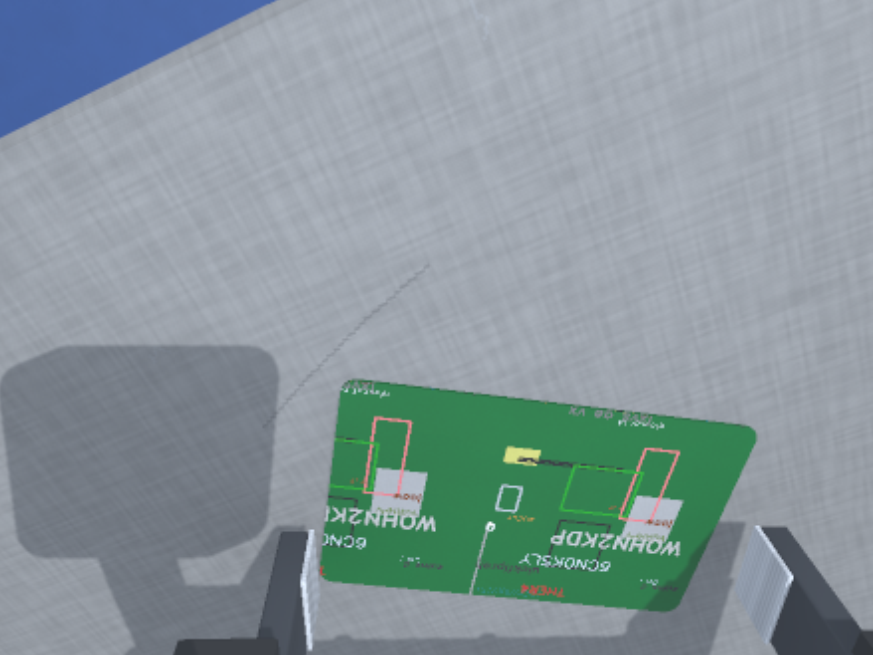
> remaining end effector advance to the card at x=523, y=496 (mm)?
7mm from the fingertips.
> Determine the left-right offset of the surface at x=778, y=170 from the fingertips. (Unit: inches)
Probably 1.4in to the right.
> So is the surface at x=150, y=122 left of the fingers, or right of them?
Easy: left.
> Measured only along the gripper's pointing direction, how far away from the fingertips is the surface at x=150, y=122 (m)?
Something like 0.008m.
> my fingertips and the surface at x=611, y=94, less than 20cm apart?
Yep
